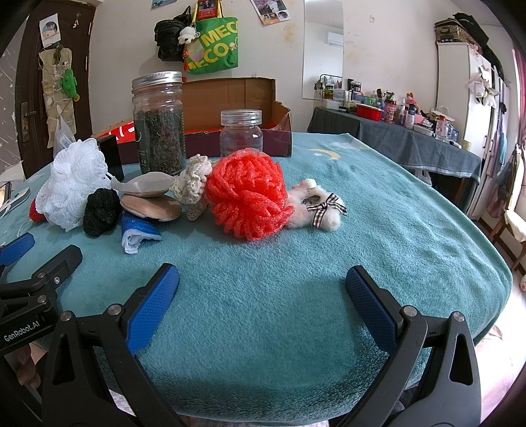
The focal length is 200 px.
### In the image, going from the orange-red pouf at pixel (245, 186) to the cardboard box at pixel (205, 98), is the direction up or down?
up

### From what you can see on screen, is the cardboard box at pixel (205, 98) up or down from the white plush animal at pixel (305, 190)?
up

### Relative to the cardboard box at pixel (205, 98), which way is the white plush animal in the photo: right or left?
right

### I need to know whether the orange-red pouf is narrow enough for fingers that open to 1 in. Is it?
no

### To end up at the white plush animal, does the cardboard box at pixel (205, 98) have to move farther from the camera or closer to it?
closer

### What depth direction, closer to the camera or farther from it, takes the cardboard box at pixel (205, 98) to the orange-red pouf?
closer

